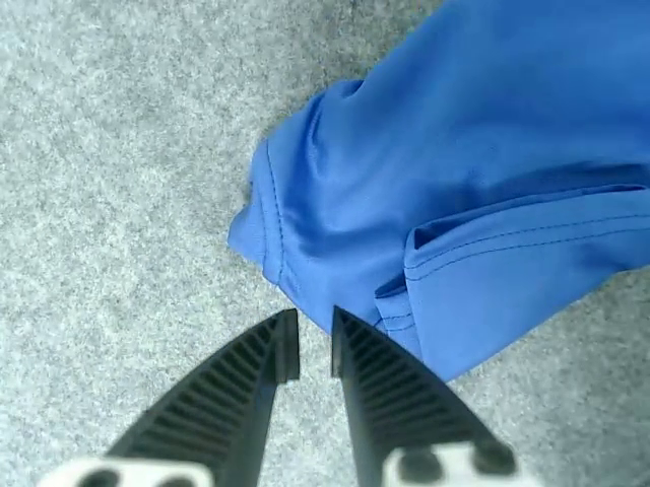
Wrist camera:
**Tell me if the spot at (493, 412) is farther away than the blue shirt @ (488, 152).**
Yes.

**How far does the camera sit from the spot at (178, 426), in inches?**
The spot at (178, 426) lies at roughly 3.4 in from the camera.

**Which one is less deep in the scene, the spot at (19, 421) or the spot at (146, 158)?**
The nearer to the camera, of the spot at (19, 421) and the spot at (146, 158), is the spot at (146, 158).

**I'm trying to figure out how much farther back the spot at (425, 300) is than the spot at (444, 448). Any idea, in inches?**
The spot at (425, 300) is farther from the camera than the spot at (444, 448) by 5.0 in.

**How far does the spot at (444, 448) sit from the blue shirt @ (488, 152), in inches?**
The Euclidean distance from the blue shirt @ (488, 152) to the spot at (444, 448) measures 5.5 in.

